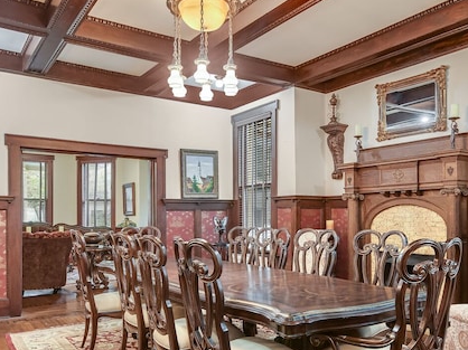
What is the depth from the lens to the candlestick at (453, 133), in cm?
413.7
